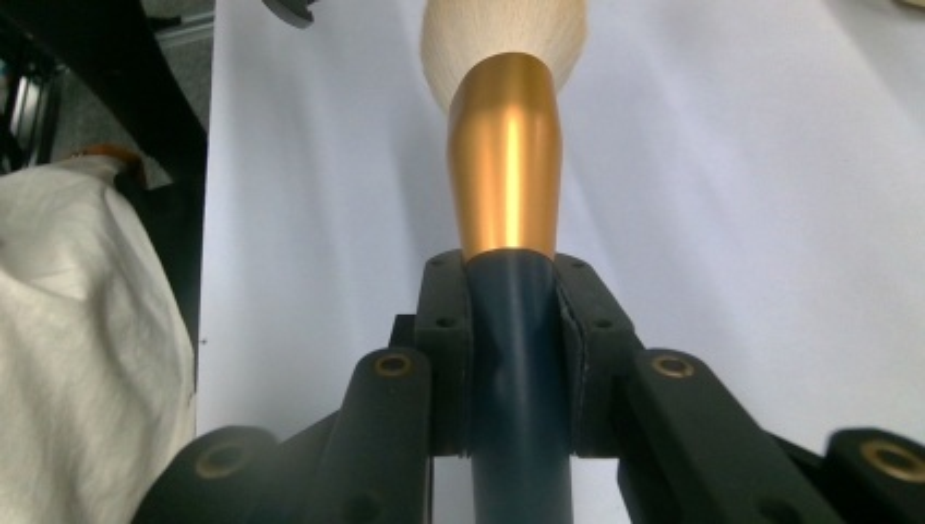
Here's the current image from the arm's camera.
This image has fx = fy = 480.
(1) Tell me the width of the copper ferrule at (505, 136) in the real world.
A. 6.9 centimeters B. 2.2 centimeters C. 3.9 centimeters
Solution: B
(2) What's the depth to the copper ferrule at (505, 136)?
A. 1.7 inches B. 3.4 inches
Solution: B
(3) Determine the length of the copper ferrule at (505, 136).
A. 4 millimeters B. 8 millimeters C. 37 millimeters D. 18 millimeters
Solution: C
